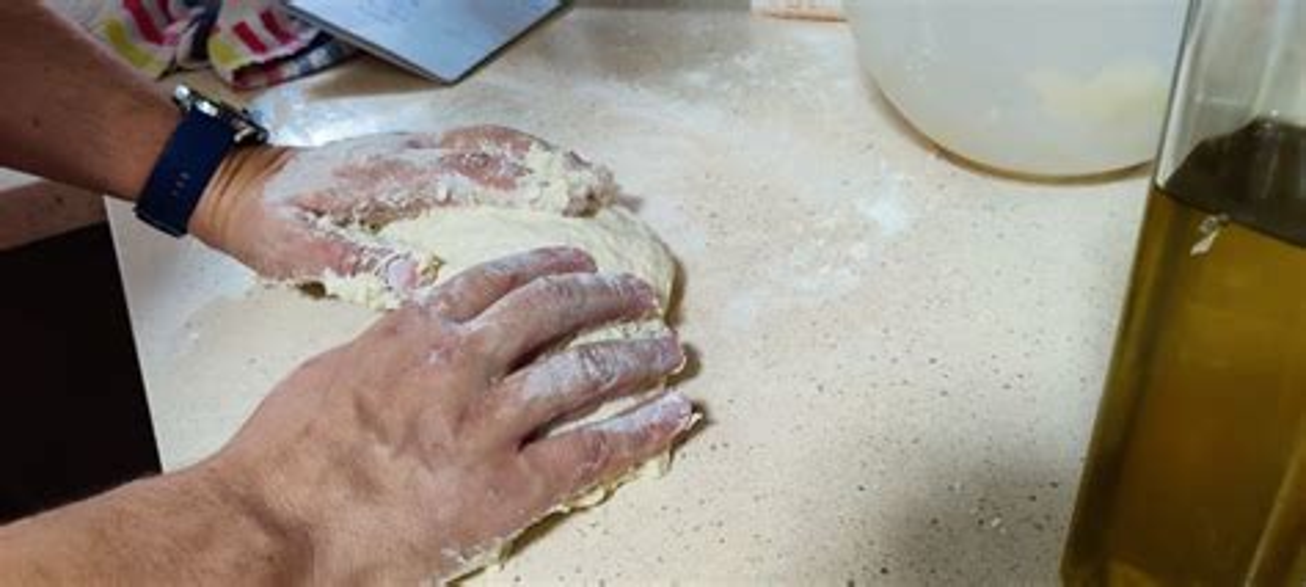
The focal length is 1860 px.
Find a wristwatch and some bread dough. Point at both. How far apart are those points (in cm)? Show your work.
Wristwatch: at (194, 158), depth ~ 88.4 cm
Bread dough: at (519, 235), depth ~ 81.5 cm
Difference across the image ~ 16.4 cm
Depth difference = 88.4 - 81.5 = 6.9 cm
Straight-line distance = sqrt(difference across the image**2 + depth difference**2) = sqrt(16.4**2 + 6.9**2) = 17.8 cm
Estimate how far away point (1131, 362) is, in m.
0.645
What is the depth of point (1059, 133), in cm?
84.4
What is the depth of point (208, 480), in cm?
70.6
